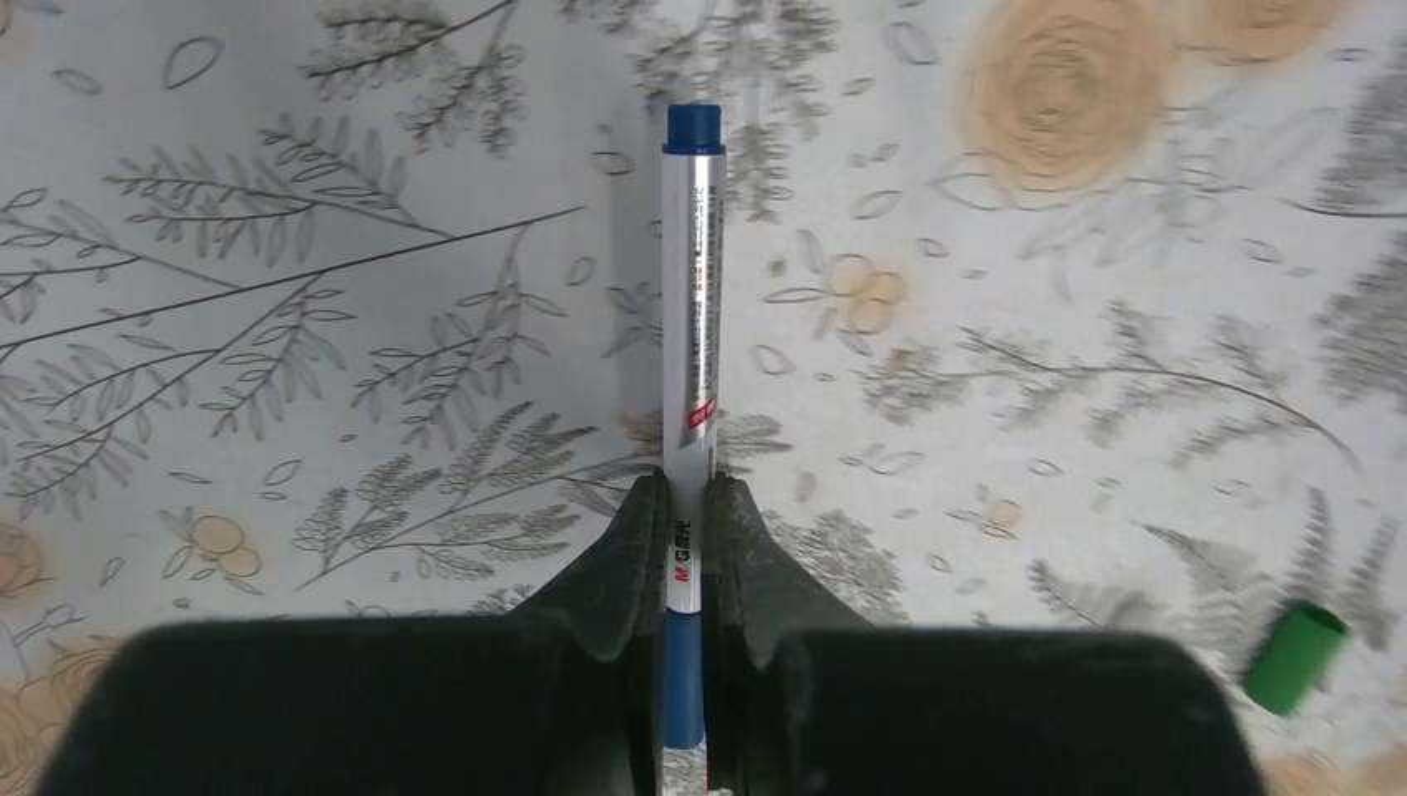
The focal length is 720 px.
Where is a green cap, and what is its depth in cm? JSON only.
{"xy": [1311, 630], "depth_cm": 18.9}
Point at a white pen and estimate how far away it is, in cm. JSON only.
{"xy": [696, 161], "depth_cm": 11.2}
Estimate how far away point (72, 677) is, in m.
0.161
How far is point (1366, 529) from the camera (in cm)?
18.3
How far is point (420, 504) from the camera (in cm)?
15.2
